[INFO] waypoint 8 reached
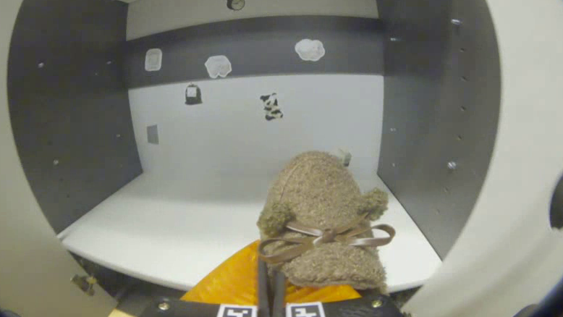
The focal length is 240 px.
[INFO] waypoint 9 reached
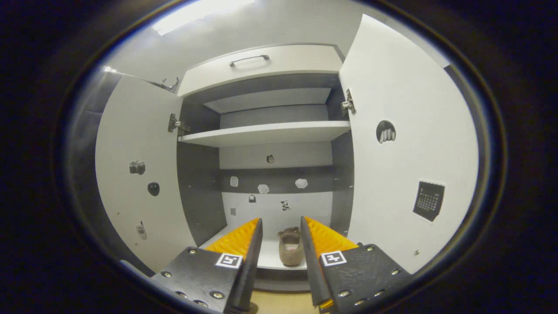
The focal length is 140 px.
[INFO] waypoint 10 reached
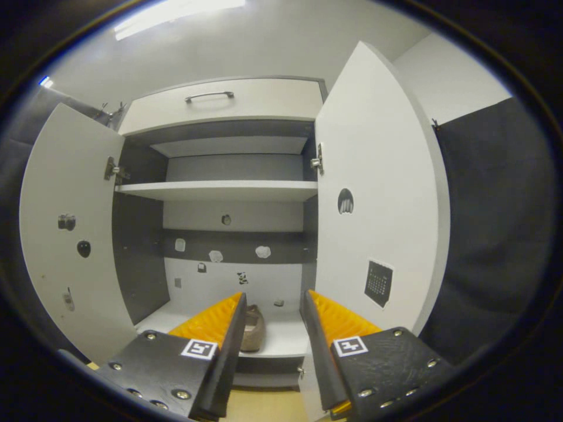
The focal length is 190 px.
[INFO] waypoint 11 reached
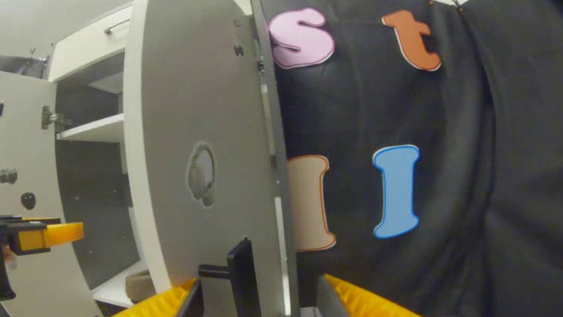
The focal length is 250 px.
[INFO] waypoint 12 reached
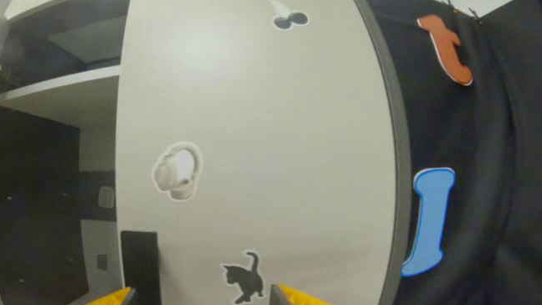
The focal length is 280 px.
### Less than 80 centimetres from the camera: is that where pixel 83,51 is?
Yes.

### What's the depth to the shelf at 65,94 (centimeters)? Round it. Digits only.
28

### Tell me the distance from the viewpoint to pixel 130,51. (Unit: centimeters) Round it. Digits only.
22

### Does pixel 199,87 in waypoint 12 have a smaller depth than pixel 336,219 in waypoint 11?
Yes.

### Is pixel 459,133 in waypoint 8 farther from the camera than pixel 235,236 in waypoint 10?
No.

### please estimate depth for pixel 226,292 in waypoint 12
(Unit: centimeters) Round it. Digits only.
20

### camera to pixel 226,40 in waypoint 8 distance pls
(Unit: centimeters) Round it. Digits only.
35

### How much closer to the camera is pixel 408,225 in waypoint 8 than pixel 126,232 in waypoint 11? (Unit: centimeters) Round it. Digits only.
36

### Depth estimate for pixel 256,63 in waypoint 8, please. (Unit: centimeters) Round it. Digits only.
36

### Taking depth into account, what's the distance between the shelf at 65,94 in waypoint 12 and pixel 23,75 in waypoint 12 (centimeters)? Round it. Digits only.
13

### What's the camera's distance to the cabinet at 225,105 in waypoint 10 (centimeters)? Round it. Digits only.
32

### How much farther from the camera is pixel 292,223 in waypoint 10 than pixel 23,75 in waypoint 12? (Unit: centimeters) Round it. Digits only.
34

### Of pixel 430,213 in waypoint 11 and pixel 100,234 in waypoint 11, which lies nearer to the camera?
pixel 100,234 in waypoint 11

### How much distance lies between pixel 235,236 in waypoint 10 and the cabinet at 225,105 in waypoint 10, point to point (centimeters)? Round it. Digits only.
45

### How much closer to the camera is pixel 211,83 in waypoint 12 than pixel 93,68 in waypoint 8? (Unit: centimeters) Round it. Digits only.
5

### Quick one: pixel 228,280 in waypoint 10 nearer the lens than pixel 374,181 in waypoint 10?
No.

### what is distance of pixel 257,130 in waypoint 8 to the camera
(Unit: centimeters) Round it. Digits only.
41

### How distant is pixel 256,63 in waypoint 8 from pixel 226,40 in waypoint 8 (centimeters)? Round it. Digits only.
7

